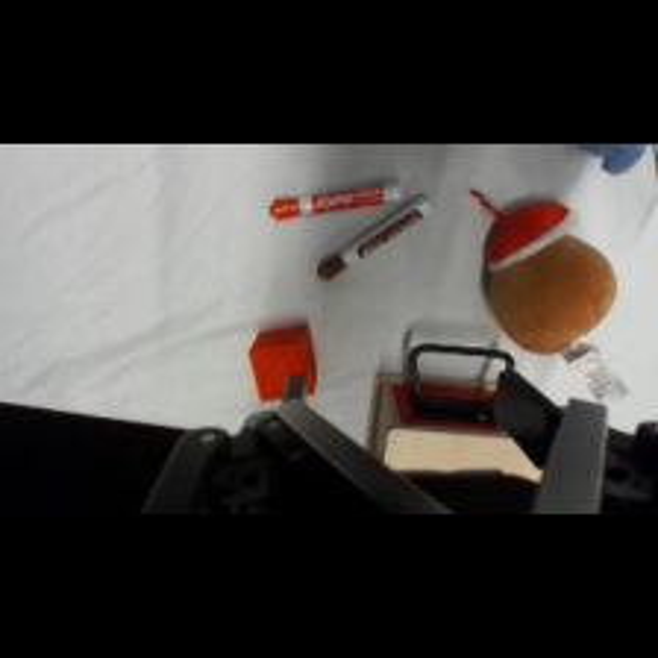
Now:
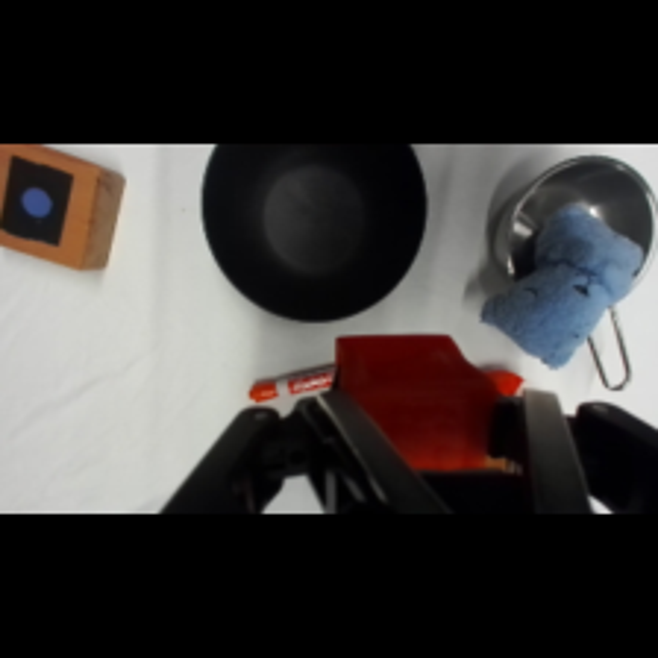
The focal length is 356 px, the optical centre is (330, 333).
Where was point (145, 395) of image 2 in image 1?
[160, 204]
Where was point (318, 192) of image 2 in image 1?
out of view
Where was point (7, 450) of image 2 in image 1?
[20, 256]
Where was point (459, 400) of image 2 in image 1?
moved
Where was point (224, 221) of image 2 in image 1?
out of view
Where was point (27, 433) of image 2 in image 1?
[39, 238]
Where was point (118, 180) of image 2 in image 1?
out of view
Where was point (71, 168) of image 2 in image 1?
out of view
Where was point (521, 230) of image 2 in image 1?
out of view
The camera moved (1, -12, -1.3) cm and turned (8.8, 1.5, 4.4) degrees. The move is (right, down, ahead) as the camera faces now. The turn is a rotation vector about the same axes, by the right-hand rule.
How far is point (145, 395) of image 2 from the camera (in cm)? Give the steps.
Same point in image 1: (160, 204)
Lens distortion: small
With the camera's turn undone = (160, 204) rotated by (-8.8, -1.5, -4.4) degrees = (148, 275)
Parallax in y = 275 - 395 = -120 px
Pixels from centre = 275 - 333 = -58 px
Depth = (focal length * move down - pixels from centre * move ahead) / parallax = (356 * (-12) - (-58) * (-1.3)) / (-120) = (-4272 - 75.4) / (-120) = -4347.4 / (-120) = 36.2 cm
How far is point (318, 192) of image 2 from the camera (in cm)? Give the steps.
Same point in image 1: out of view, so can't triangulate
Depth by eye: about 33.0 cm
